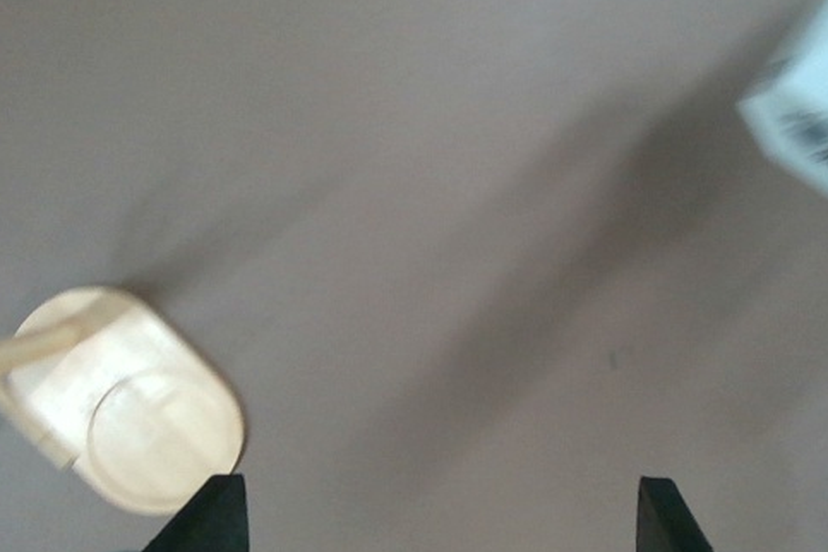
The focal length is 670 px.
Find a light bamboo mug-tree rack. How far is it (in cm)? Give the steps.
Position in the image: (98, 383)
Edges: (40, 450), (129, 294)
Span in the image = sqrt((129 - 40)^2 + (450 - 294)^2) = 180 px
Real span ≈ 15.9 cm
Distance = focal length * real span / span in the image = 670 * 15.9 / 180 = 59.2 cm
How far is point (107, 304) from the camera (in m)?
0.572
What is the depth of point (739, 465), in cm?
69.0
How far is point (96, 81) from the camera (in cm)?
57.4
